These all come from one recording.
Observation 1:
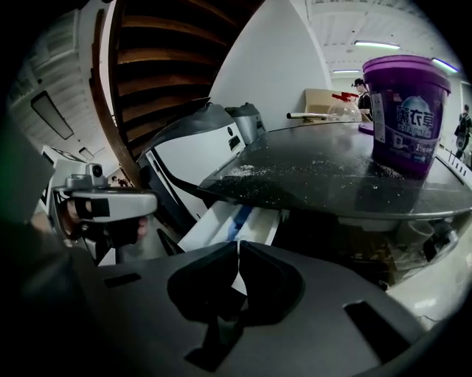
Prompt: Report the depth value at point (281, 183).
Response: Somewhere near 16.3 cm.

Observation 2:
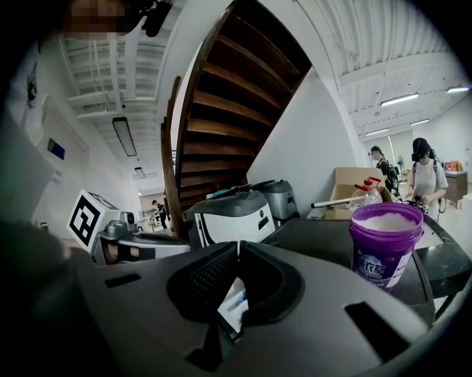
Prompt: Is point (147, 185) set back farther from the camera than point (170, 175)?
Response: Yes

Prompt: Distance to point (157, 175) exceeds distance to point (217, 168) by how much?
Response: Something like 157.1 cm.

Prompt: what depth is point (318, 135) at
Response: About 115.0 cm.

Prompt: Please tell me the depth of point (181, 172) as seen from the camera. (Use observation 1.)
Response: Estimated at 48.7 cm.

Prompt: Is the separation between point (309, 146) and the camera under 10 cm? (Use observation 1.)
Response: No

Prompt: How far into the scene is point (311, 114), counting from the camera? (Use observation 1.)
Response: It's 58.8 cm away.

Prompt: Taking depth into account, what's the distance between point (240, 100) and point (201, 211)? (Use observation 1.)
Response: approx 146.8 cm

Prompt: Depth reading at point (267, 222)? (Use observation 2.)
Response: Approximately 77.2 cm.

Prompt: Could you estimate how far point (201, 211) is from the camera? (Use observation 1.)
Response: 60.4 cm, roughly.

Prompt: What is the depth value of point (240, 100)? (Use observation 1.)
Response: Close to 126.4 cm.

